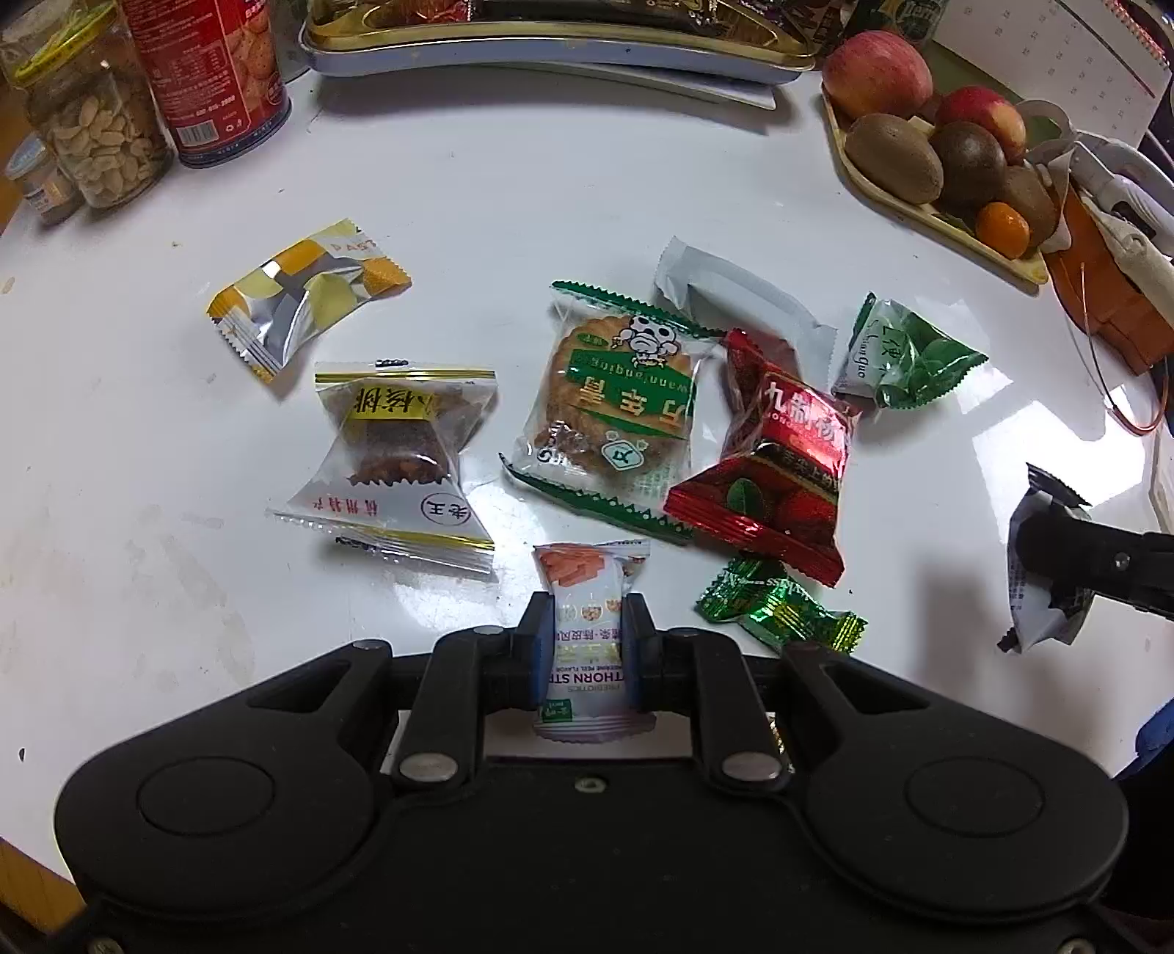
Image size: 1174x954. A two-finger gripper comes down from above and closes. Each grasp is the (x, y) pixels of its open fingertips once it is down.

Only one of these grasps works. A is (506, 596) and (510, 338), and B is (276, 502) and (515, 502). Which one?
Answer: B

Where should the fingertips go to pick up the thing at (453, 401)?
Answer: [[316, 460], [495, 457]]

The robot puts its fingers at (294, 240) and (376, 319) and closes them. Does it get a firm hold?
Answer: Yes

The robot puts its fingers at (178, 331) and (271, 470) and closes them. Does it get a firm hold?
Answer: No

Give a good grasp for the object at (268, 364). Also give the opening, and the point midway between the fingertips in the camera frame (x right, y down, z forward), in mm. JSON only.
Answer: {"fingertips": [[255, 251], [370, 342]], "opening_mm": 82, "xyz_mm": [-115, -74, 188]}

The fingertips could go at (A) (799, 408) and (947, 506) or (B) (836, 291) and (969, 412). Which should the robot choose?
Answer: B

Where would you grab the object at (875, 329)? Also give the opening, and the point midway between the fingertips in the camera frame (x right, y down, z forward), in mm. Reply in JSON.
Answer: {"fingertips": [[836, 333], [956, 410]], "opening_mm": 71, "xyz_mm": [137, -47, 213]}

